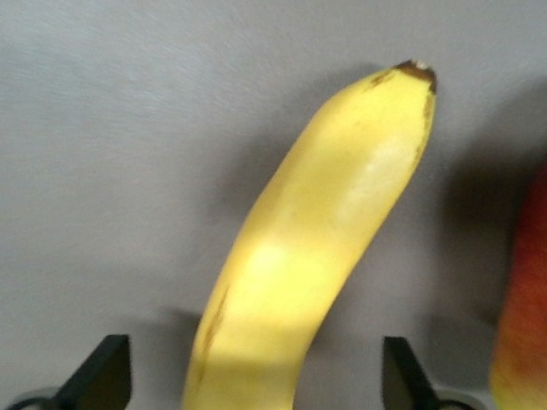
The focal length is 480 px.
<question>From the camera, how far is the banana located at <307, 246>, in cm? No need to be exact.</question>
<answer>~14 cm</answer>
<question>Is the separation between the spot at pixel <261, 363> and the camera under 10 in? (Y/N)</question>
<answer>Y</answer>
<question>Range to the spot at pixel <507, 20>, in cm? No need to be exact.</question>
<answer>~16 cm</answer>
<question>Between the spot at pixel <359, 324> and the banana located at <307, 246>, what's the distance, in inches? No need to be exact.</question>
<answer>~2 in</answer>
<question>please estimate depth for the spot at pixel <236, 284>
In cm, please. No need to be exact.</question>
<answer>~14 cm</answer>
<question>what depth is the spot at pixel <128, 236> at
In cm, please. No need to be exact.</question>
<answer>~18 cm</answer>
